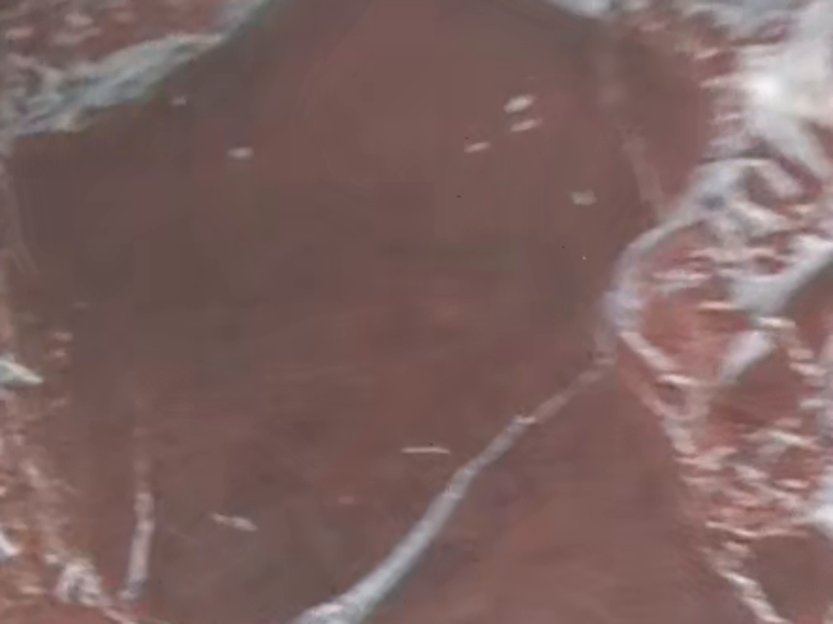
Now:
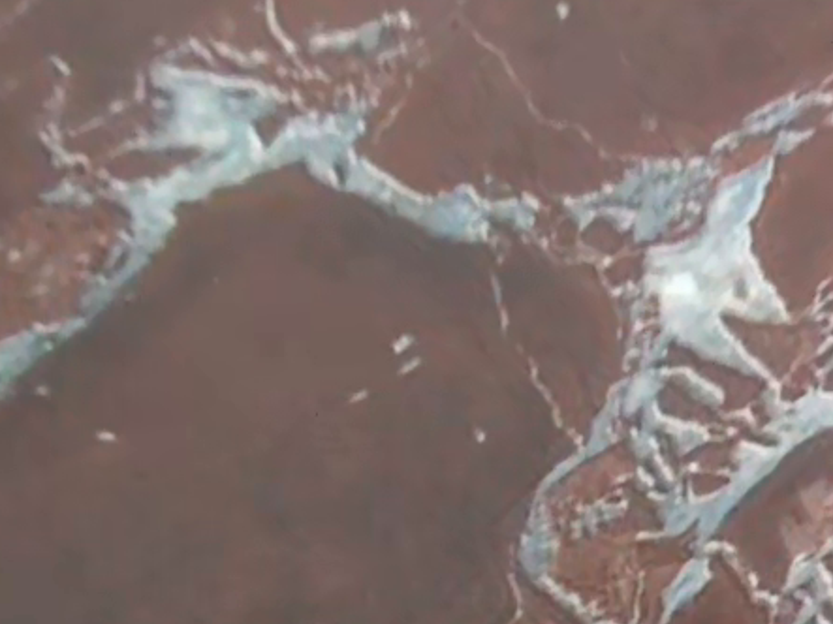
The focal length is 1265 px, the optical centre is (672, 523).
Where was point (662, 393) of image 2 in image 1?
[742, 182]
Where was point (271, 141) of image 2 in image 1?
out of view
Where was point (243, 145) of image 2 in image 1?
out of view
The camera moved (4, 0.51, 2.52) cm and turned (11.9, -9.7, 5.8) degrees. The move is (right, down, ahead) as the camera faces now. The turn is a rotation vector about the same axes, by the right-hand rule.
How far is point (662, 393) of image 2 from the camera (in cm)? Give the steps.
In image 1: (742, 182)
Lens distortion: small, but non-square pixels can throw off triangulation
Estimated depth: about 16.0 cm
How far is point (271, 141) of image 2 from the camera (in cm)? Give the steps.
In image 1: out of view, so can't triangulate
Estimated depth: about 16.2 cm
